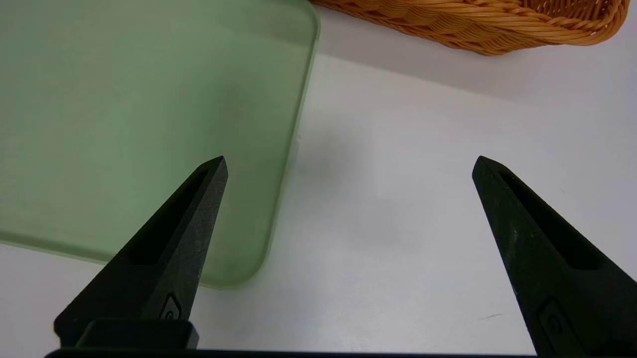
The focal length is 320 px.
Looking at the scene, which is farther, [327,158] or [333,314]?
[327,158]

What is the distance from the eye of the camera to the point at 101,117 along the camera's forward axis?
0.283 meters

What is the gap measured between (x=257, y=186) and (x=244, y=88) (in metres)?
0.092

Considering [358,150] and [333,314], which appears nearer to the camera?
[333,314]

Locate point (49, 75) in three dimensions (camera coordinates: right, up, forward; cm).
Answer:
(-24.3, 9.4, 28.6)

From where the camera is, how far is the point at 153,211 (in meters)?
0.273

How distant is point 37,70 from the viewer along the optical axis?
0.937 feet

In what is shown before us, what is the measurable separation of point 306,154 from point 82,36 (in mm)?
233

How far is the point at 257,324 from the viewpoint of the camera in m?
0.264

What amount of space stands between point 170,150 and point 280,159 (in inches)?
3.81

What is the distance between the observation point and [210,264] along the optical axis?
269 mm

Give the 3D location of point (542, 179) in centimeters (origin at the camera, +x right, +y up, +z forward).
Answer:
(20.7, 0.2, 29.9)

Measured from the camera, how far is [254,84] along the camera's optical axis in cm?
29.6

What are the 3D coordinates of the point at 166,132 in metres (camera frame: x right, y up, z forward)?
(-0.137, 0.043, 0.284)

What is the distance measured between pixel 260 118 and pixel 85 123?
15.2cm

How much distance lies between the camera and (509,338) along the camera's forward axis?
273 millimetres

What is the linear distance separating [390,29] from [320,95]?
0.100 meters

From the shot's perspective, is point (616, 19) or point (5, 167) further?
point (5, 167)

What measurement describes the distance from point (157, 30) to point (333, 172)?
212mm

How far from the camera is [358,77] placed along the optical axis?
0.305 meters

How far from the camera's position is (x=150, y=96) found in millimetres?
288
